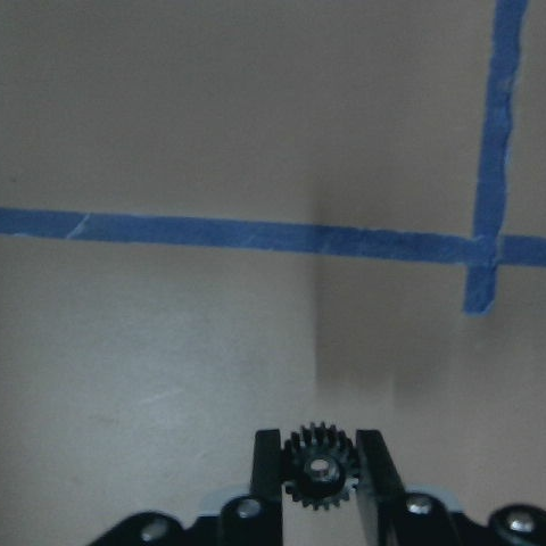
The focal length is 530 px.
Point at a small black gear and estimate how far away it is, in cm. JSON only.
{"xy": [320, 455], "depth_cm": 14.7}
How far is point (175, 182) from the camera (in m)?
0.182
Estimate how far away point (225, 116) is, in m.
0.176
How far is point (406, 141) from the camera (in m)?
0.172
